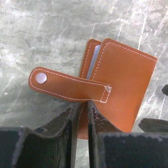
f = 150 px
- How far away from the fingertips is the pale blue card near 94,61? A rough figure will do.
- approx. 4 centimetres
